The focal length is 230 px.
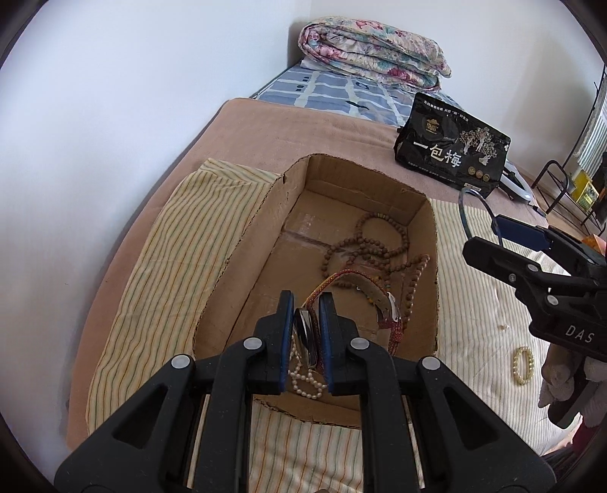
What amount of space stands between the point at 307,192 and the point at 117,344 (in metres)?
0.30

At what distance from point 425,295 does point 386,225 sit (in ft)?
0.40

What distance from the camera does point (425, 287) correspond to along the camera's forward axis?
0.662 feet

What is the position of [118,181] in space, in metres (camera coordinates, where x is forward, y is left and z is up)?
(0.232, 0.246, 0.077)

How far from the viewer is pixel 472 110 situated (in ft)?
3.94

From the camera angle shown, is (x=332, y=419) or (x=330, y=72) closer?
(x=332, y=419)

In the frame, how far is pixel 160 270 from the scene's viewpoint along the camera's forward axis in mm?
226

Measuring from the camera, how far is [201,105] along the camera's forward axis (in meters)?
0.38

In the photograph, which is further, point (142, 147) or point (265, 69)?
point (265, 69)

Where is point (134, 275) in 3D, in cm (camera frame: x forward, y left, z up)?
(21.6, 19.5, -4.2)

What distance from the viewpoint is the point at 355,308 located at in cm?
22.5

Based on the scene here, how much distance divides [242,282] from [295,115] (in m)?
0.42

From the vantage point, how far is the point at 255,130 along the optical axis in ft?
1.37

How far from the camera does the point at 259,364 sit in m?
0.07

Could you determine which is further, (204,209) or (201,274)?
(204,209)

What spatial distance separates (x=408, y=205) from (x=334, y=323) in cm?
23.3

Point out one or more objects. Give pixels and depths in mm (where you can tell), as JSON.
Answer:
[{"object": "brown blanket", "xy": [304, 125], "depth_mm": 451}, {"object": "striped cloth", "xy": [159, 273], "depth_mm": 224}, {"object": "cream bead bracelet", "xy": [524, 366]}, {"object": "brown wooden bead necklace", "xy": [379, 250]}, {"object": "red-strapped wristwatch", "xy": [383, 303], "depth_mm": 119}, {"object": "rack", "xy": [564, 174]}]

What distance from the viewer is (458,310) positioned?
0.776 feet
